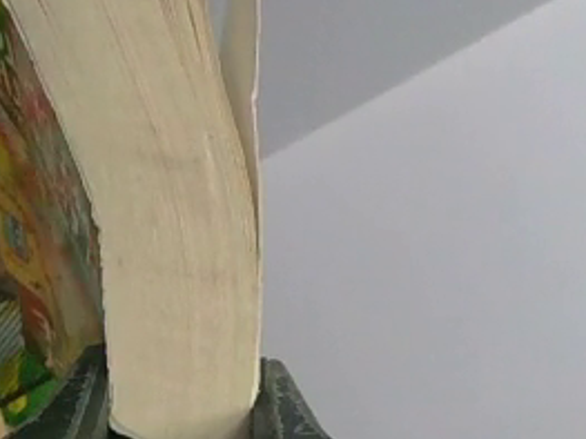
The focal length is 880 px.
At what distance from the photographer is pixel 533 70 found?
86.3cm

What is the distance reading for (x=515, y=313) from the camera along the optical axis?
0.802 metres

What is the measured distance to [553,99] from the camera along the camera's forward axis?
848 millimetres

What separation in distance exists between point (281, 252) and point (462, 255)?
181mm

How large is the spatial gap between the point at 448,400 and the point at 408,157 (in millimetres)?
241

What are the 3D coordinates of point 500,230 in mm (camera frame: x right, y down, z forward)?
(192, 11, 829)

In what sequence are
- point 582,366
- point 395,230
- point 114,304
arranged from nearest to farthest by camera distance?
point 114,304
point 582,366
point 395,230

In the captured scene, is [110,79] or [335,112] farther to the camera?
[335,112]

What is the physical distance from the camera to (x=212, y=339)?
131 mm

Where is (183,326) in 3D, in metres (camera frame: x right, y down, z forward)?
(-0.017, 0.016, 0.130)

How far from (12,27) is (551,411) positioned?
28.04 inches

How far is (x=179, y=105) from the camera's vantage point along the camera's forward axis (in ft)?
0.450

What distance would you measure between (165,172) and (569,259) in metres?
0.719

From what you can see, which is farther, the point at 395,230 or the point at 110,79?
the point at 395,230

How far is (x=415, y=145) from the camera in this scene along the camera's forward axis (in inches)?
34.65

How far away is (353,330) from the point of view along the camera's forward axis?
847mm

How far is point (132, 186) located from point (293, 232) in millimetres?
764

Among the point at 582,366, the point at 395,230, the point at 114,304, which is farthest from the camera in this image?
the point at 395,230

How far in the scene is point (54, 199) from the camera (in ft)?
0.498

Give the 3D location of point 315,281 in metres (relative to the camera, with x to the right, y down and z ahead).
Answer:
(0.021, 0.063, 0.874)

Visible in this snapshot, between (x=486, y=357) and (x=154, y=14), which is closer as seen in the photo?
(x=154, y=14)

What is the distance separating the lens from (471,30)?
34.26 inches
